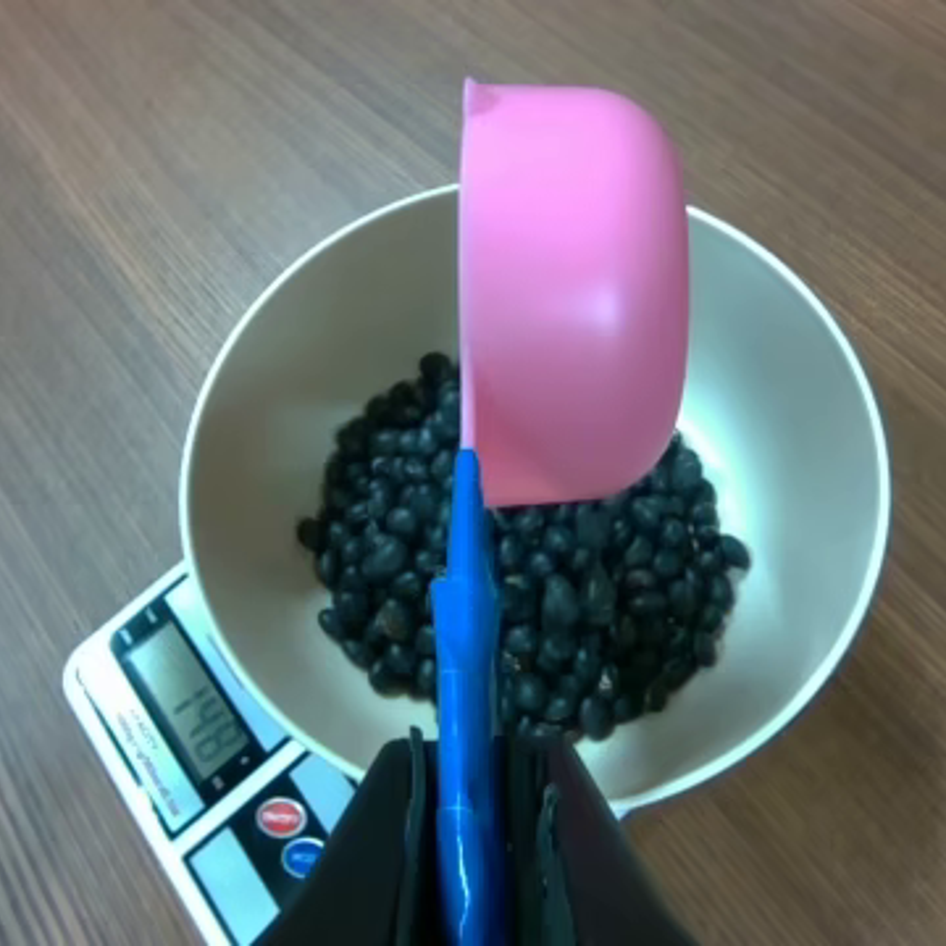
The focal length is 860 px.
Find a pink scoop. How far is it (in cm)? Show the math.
Position in the image: (574, 201)
Edges: (461, 294), (687, 294)
Size in pixels = 687 − 461 = 226 px
Physical size ≈ 3.3 cm
Distance from the camera = focal length × physical size / size in pixels = 860 × 3.3 / 226 = 12.6 cm
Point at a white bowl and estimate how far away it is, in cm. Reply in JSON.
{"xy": [340, 327], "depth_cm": 24.9}
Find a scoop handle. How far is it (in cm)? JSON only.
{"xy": [461, 592], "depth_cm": 9.0}
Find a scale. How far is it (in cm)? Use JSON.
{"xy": [235, 797], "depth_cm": 25.7}
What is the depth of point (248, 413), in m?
0.231
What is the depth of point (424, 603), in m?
0.233
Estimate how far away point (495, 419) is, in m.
0.127
